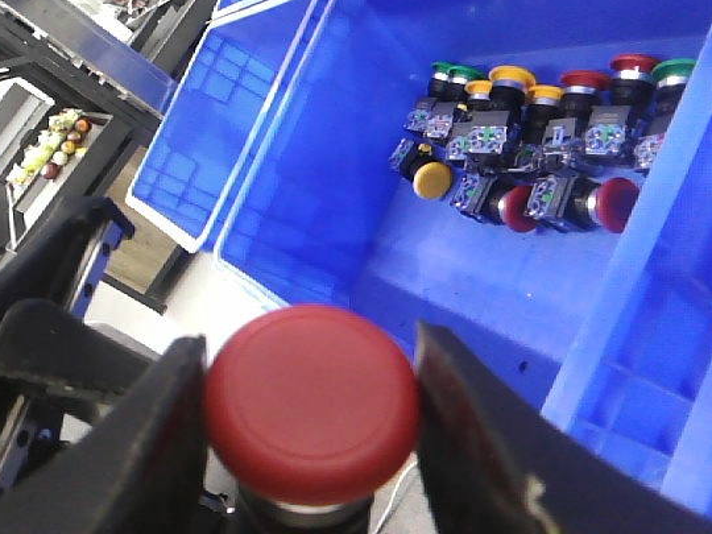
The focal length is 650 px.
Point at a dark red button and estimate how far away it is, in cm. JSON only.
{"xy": [617, 194], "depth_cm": 44.2}
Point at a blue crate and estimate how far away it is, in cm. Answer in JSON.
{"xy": [199, 158], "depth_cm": 104.4}
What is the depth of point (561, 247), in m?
0.497
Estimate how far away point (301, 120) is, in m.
0.639
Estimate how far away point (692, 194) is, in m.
0.260
